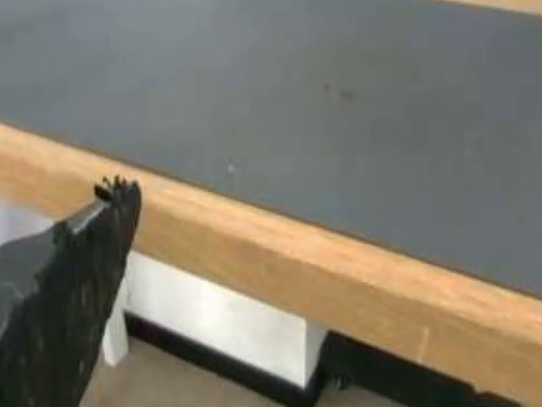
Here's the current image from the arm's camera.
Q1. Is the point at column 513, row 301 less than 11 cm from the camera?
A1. no

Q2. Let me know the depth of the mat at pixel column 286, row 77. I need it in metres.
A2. 0.405 m

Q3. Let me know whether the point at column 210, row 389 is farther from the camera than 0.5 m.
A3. yes

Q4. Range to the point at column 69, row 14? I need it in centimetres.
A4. 52.2 cm

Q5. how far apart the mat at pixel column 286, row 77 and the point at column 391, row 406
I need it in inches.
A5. 38.4 in

